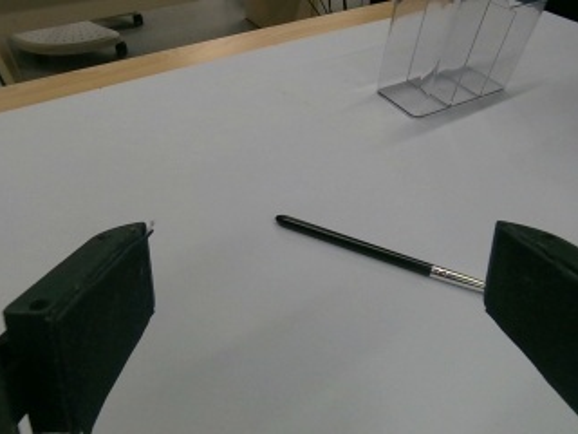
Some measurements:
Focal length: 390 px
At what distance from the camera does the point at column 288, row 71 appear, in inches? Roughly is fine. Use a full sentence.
The depth of the point at column 288, row 71 is 16 in.
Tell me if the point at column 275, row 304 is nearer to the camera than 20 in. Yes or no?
yes
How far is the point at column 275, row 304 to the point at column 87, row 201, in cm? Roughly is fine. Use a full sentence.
The distance separating the point at column 275, row 304 and the point at column 87, row 201 is roughly 15 cm.
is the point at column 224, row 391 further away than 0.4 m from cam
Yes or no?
no
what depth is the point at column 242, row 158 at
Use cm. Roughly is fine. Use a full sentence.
From where the picture was taken, the point at column 242, row 158 is about 31 cm away.
